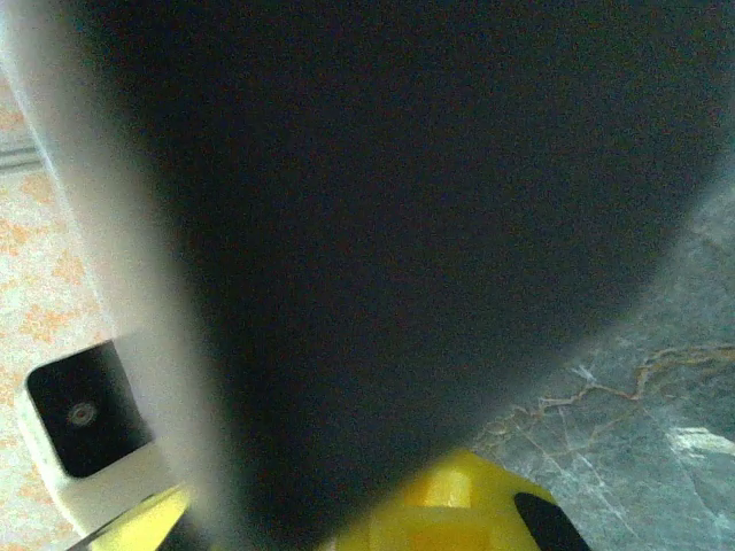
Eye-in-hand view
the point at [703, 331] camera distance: 2.7 in.
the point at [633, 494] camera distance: 3.6 in.
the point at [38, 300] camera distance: 26.3 in.
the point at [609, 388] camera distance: 3.4 in.
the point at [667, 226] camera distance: 2.9 in.
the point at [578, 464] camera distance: 3.9 in.
